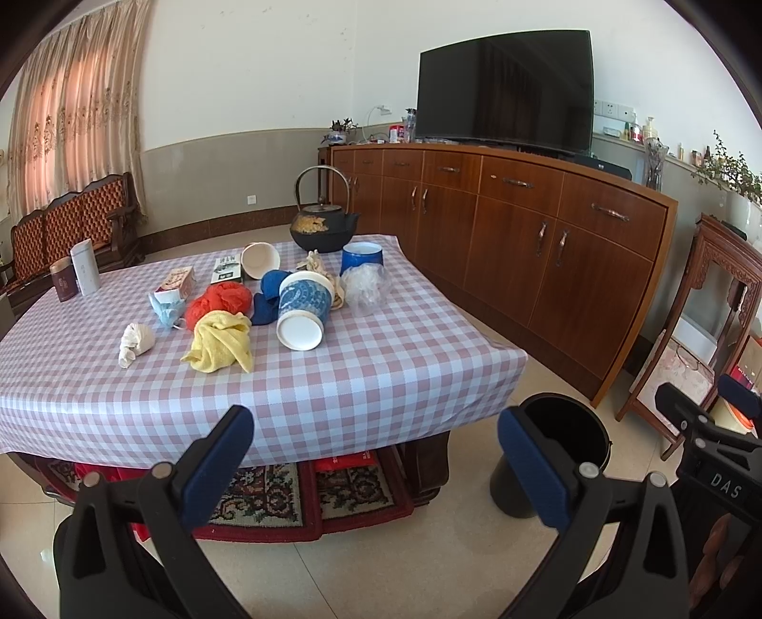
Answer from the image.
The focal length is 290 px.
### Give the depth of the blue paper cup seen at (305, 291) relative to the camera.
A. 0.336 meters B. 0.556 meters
A

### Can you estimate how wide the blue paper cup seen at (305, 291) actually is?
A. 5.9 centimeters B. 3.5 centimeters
A

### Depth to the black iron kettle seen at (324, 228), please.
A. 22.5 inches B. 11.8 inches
A

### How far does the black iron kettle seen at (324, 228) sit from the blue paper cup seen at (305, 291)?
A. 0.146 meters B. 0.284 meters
B

